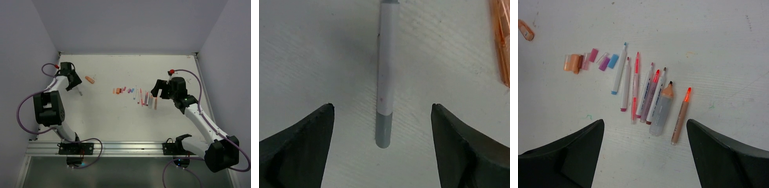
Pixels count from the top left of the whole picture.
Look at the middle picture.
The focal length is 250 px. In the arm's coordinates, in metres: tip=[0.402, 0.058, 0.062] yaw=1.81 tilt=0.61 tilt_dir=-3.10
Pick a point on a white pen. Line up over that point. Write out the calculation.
White pen: pixel (386, 65)
Going straight down, the gripper lands at: (379, 82)
Gap right in the image ≈ 0.005 m
Gap up in the image ≈ 0.013 m
Image right, in the arm's axes = (cos(yaw), sin(yaw)) = (cos(1.81), sin(1.81)) = (-0.237, 0.972)
Image up, in the arm's axes = (-sin(yaw), cos(yaw)) = (-0.972, -0.237)
Move = gap right × image right + gap up × image up = 0.005 × (-0.237, 0.972) + 0.013 × (-0.972, -0.237) = (-0.014, 0.002) m
Goal = tip + move = (0.402, 0.058) + (-0.014, 0.002) = (0.388, 0.060) m
Distance to move = √((-0.014)² + 0.002²) = 0.014 m
Lined up before moving (within 0.02 m)? 0.014 < 0.02, so yes
